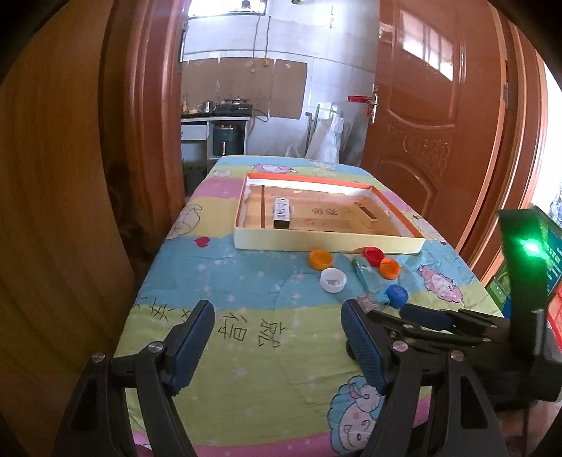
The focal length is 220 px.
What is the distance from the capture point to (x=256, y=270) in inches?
9.85

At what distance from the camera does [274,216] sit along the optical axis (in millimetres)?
329

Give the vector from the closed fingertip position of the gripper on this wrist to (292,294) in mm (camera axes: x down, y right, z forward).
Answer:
(17, 14, 95)

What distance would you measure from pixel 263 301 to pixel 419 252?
0.27 m

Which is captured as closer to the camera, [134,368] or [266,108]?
[134,368]

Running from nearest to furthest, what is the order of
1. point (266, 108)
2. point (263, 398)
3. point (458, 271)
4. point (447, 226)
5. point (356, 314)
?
point (356, 314)
point (263, 398)
point (458, 271)
point (447, 226)
point (266, 108)

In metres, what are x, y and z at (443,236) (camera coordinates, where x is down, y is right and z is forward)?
(-0.035, 0.593, 0.615)

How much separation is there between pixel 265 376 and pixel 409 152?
984 mm

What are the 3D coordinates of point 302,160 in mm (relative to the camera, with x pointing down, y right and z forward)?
(-304, 85, 724)

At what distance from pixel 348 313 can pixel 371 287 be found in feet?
0.49

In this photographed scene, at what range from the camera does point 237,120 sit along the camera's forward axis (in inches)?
60.37

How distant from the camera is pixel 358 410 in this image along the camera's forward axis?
12.6cm

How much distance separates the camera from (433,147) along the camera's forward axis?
0.61 m

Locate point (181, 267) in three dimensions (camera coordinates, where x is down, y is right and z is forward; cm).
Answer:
(2.6, -11.6, 23.6)

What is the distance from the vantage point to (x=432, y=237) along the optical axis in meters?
0.37

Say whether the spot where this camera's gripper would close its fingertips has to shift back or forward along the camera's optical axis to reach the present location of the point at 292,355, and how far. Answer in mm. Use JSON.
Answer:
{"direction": "forward", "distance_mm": 37}

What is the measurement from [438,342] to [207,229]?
30.3 cm

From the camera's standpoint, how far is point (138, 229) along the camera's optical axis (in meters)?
0.22

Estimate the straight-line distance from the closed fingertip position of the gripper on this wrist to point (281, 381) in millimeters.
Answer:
75

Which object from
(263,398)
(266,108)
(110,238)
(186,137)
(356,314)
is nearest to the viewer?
(356,314)

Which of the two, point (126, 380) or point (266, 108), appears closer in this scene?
point (126, 380)

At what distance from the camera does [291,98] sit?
183.0 cm

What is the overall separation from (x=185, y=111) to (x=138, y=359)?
2343 millimetres

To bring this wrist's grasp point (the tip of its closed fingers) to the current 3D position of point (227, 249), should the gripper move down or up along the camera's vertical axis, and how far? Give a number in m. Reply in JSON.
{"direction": "up", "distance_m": 0.029}

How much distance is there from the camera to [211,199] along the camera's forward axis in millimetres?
388

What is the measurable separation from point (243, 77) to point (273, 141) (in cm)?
77.0
